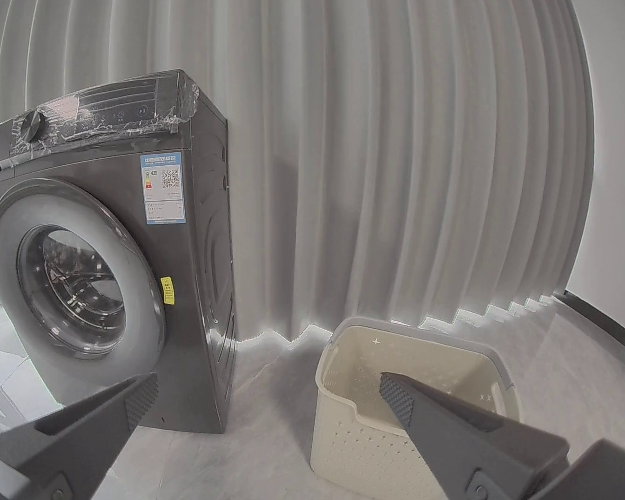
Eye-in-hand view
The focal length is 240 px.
The spot at pixel (86, 342) is at a depth of 0.388 m.
From where the picture was taken, the spot at pixel (484, 305) is about 1.136 m away.
Measured from the camera, the spot at pixel (342, 162) is 0.803 m away.
Depth comparison of the spot at pixel (292, 293) and the spot at pixel (467, 320): the farther is the spot at pixel (467, 320).
The distance from the camera to the spot at pixel (328, 218) is 0.877 m.
Taking depth into account, the spot at pixel (309, 450) and the spot at pixel (467, 320) are 1.042 m apart.
